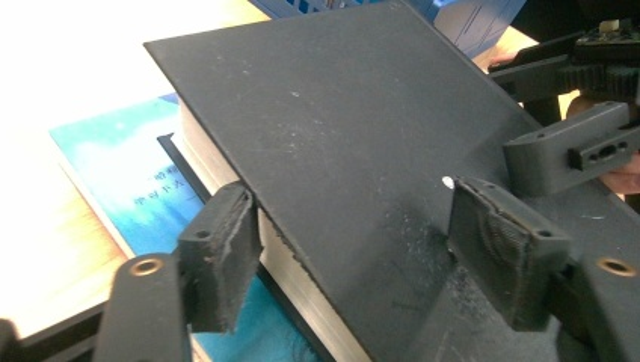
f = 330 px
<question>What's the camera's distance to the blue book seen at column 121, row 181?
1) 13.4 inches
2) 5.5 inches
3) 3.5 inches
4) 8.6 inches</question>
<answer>2) 5.5 inches</answer>
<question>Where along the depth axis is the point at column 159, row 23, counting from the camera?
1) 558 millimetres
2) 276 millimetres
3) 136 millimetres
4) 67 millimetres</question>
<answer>2) 276 millimetres</answer>
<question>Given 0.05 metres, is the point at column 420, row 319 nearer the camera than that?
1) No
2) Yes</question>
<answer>1) No</answer>
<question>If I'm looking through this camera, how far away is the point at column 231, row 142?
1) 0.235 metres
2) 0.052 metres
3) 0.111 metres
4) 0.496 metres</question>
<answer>3) 0.111 metres</answer>
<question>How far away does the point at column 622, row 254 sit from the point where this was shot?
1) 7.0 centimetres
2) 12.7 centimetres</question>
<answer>2) 12.7 centimetres</answer>
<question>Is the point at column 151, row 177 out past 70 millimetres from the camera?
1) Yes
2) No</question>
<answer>1) Yes</answer>
